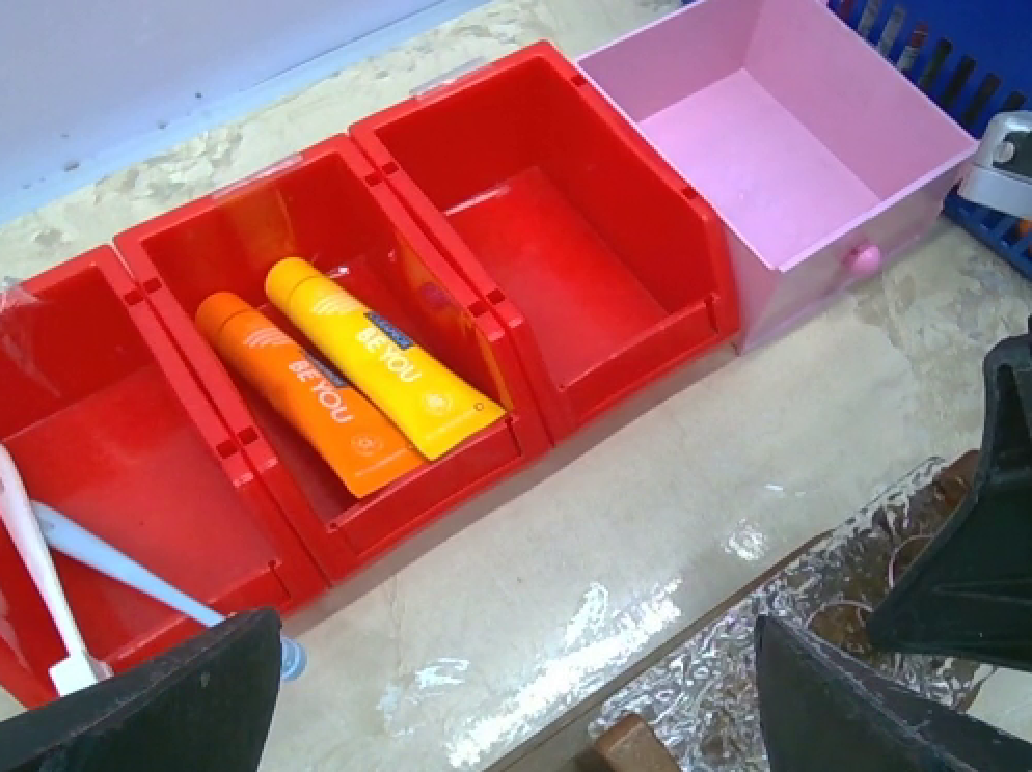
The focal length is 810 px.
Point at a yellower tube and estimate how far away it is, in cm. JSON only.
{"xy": [424, 399], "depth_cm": 37.9}
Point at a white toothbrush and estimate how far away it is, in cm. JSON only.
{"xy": [17, 519], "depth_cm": 36.2}
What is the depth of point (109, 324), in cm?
38.2
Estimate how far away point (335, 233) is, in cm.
42.7
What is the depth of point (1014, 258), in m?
0.473
